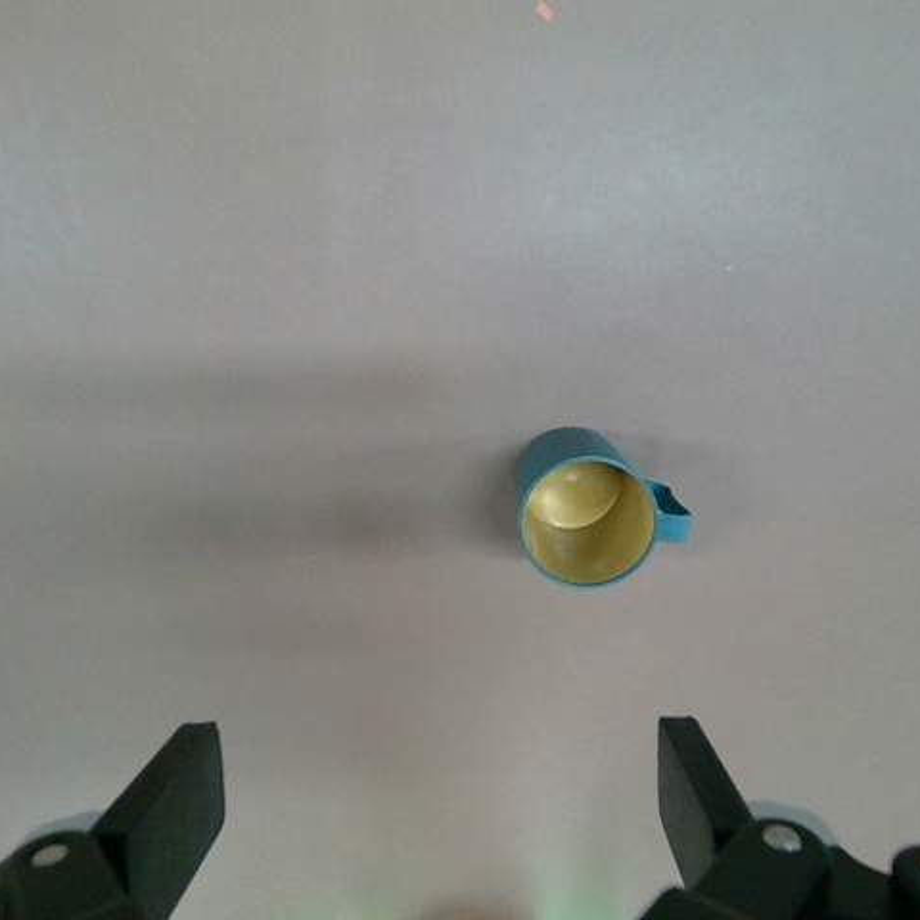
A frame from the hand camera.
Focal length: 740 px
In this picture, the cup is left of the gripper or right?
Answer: Relative to my fingers, the cup is on my right.
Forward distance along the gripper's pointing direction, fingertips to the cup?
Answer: Counting only the direction the gripper points, the cup is ahead of the jaw tips by 354 mm.
